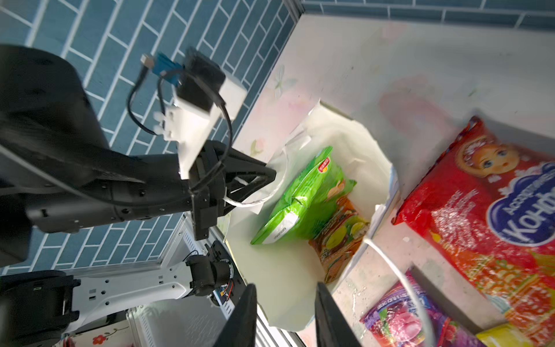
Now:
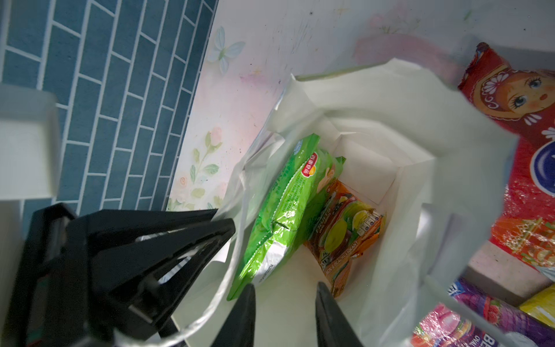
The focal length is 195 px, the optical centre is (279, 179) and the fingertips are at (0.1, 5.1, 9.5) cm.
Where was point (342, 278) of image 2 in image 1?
[335, 268]
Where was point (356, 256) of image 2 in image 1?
[348, 253]
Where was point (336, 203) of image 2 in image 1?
[342, 214]
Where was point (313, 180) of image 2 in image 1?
[324, 176]
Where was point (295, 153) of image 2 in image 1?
[316, 156]
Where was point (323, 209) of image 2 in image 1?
[331, 217]
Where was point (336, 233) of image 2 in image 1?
[337, 235]
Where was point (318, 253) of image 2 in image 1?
[320, 249]
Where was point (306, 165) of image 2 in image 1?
[322, 164]
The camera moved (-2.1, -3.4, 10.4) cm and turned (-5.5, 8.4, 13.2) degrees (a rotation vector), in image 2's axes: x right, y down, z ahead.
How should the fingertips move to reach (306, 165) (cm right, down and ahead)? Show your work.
In image 1: (322, 164)
Lens distortion: small, but non-square pixels can throw off triangulation
Depth by eye ≈ 20.8 cm
Right of the camera = (x - centre x) × depth / focal length = (306 - 279) × 20.8 / 195 = 2.9 cm
Down from the camera = (y - centre y) × depth / focal length = (165 - 179) × 20.8 / 195 = -1.5 cm
From the fingertips = (right, down, depth) - fingertips = (2.9, -1.5, 20.8) - (0.1, 5.1, 9.5) = (2.8, -6.6, 11.3) cm
Is that point where the fingertips would close? no
